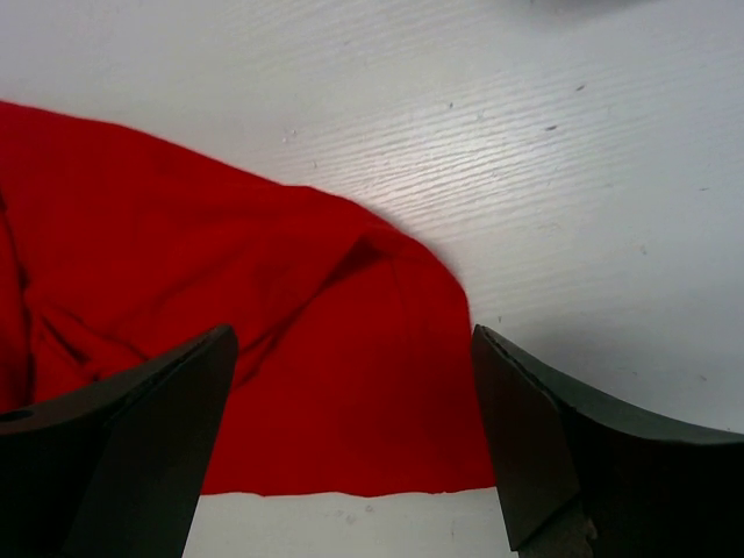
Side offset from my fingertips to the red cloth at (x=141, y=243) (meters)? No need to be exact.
0.14 m left
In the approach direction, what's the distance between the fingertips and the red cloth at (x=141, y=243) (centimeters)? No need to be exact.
12 cm
